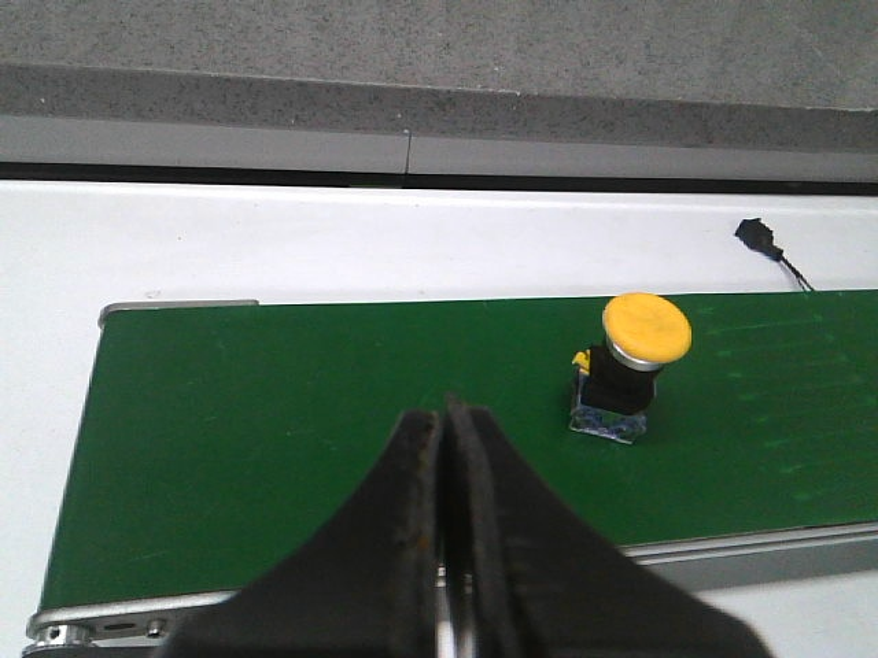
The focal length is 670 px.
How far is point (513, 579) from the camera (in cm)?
6.7
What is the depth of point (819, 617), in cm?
35.9
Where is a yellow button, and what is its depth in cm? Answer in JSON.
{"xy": [648, 328], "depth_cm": 29.4}
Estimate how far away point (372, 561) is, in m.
0.07
